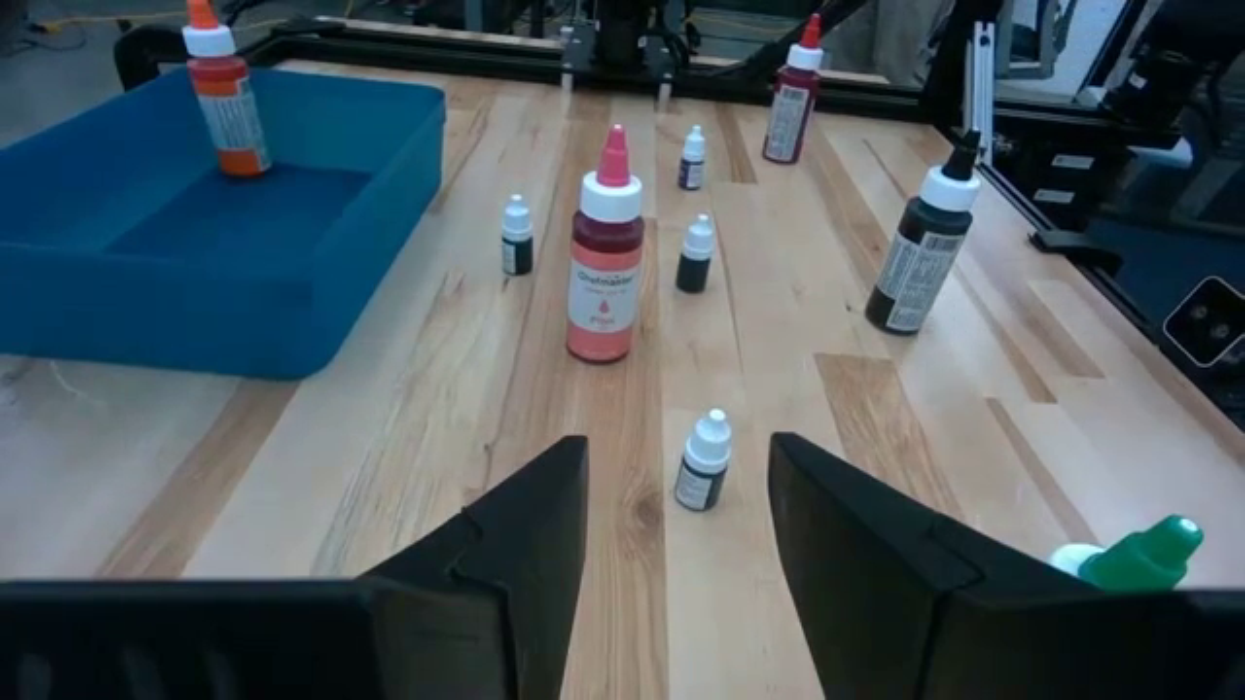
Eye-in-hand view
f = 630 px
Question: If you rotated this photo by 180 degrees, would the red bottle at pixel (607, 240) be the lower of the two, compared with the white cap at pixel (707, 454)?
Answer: yes

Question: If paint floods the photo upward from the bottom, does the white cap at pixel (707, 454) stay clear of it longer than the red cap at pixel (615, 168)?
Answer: no

